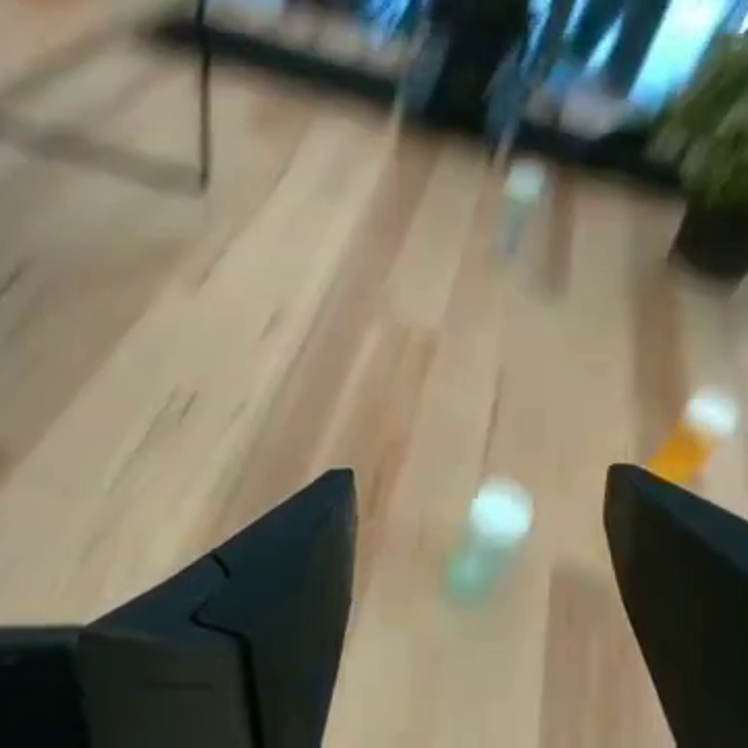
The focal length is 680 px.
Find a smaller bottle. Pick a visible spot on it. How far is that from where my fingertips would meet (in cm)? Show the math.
Where the fingertips would meet: pixel (480, 498), depth ≈ 11.0 cm
Smaller bottle: pixel (501, 505), depth ≈ 28.8 cm
Ahead = object depth - fingertip depth = 28.8 - 11.0 = 17.8 cm
Right of the fingertips ≈ 2.6 cm
Down from the fingertips ≈ 3.5 cm
Straight-line distance = sqrt(ahead^2 + right^2 + down^2) = sqrt(17.8^2 + 2.6^2 + 3.5^2) = 18.3 cm
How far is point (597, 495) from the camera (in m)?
0.385
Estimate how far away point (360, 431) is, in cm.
38.1
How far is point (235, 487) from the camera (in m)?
0.338
